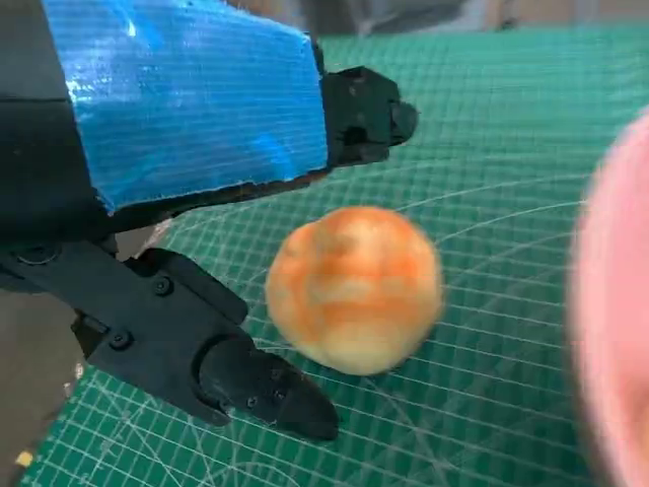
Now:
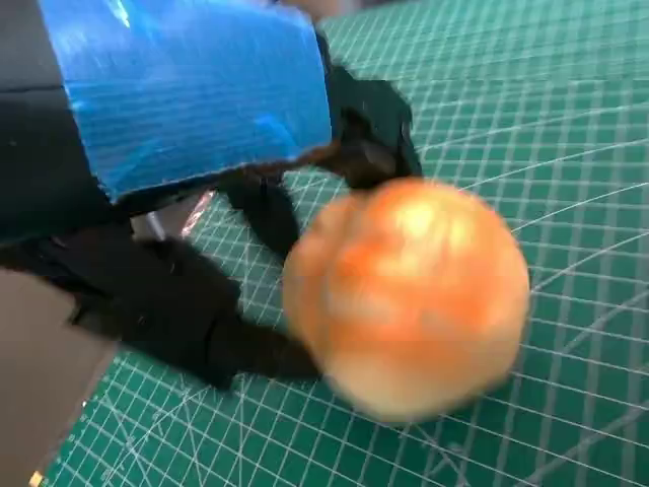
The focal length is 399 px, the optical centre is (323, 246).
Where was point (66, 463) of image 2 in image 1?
[59, 439]
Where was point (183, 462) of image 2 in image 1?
[179, 427]
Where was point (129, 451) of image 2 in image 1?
[125, 424]
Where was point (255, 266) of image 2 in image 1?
[229, 265]
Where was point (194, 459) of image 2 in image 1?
[189, 423]
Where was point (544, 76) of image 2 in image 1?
[456, 125]
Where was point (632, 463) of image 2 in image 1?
[501, 391]
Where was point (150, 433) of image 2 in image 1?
[145, 407]
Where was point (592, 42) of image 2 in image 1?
[489, 102]
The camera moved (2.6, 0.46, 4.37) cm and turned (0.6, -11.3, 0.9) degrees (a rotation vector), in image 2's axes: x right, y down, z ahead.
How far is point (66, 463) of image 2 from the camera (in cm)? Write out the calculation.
In image 1: (59, 439)
Lens distortion: small
Corrected for the turn = (59, 439) rotated by (-0.6, 11.3, -0.9) degrees = (162, 428)
Parallax in x = 162 - 66 = 96 px
Pixels from centre = 162 - 323 = -161 px
Depth = (focal length × move right - pixels from centre × move ahead) / parallax = (399 × 2.6 - (-161) × 4.37) / 96 = (1037.4 - (-703.57)) / 96 = 1740.97 / 96 = 18.1 cm
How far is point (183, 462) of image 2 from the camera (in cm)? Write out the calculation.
In image 1: (179, 427)
Lens distortion: small
Corrected for the turn = (179, 427) rotated by (-0.6, 11.3, -0.9) degrees = (265, 425)
Parallax in x = 265 - 183 = 82 px
Pixels from centre = 265 - 323 = -58 px
Depth = (focal length × move right - pixels from centre × move ahead) / parallax = (399 × 2.6 - (-58) × 4.37) / 82 = (1037.4 - (-253.46)) / 82 = 1290.86 / 82 = 15.7 cm
